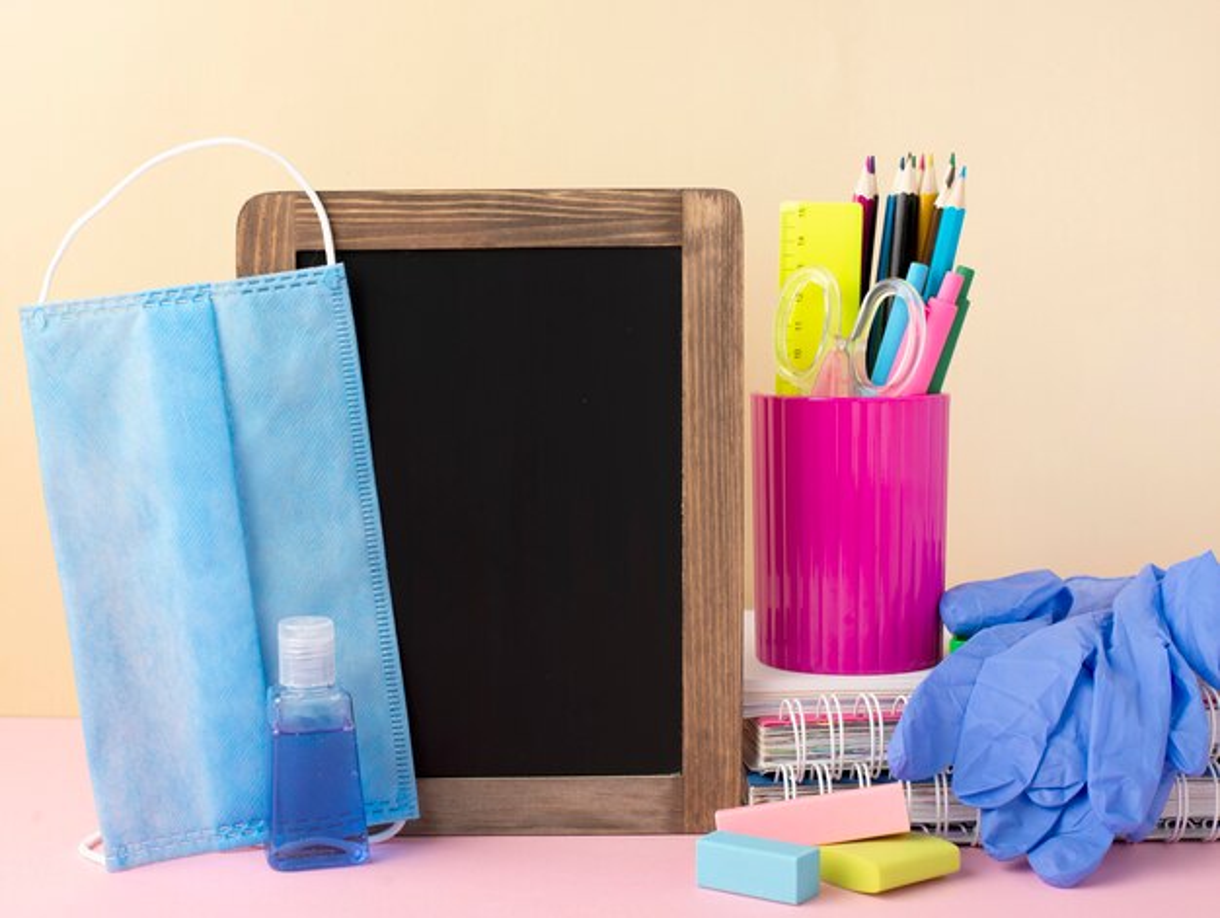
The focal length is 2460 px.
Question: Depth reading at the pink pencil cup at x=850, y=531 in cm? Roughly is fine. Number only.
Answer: 81

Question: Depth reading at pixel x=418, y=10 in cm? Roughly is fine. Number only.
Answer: 97

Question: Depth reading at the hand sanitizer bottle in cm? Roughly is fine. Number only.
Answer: 76

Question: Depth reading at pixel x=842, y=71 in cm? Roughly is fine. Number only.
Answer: 98

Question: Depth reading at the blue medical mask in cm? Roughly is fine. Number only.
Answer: 77

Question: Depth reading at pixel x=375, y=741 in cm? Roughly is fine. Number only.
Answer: 78

